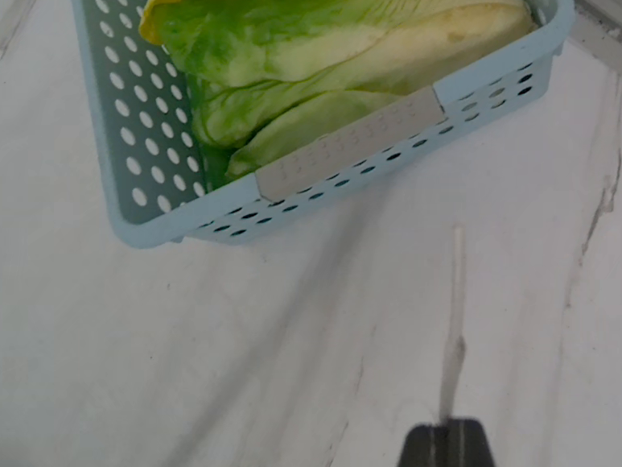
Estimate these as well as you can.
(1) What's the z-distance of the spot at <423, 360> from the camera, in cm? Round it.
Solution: About 27 centimeters.
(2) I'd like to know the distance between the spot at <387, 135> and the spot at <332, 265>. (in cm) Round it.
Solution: About 10 centimeters.
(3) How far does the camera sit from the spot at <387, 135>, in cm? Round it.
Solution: About 21 centimeters.
